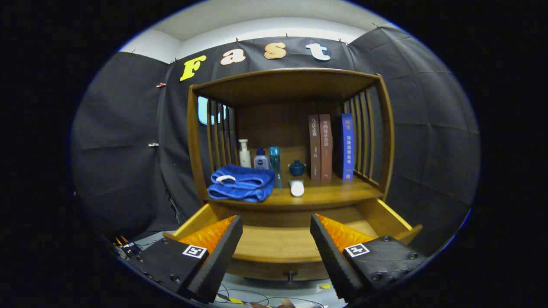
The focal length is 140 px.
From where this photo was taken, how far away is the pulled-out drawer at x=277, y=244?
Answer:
0.320 m
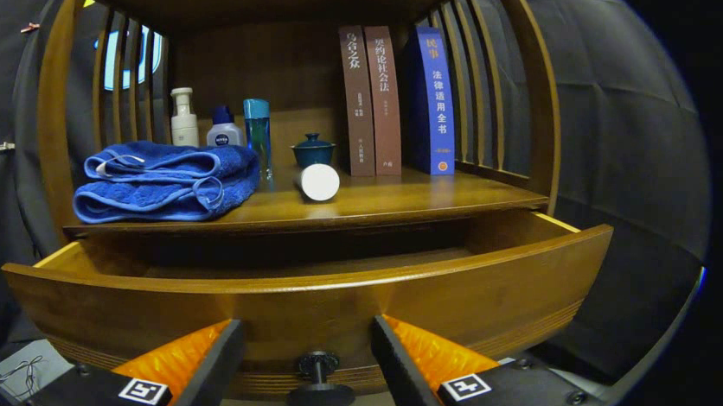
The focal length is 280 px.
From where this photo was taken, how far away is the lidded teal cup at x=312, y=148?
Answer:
0.438 m
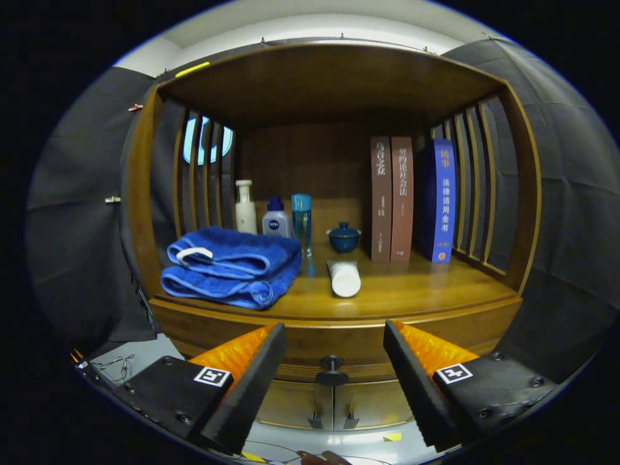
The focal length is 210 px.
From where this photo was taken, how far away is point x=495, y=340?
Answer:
0.175 m
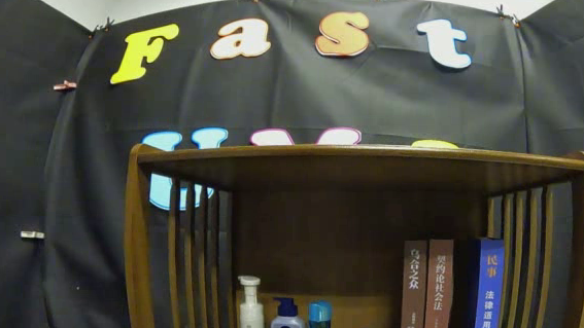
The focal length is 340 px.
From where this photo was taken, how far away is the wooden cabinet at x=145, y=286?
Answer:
0.362 m
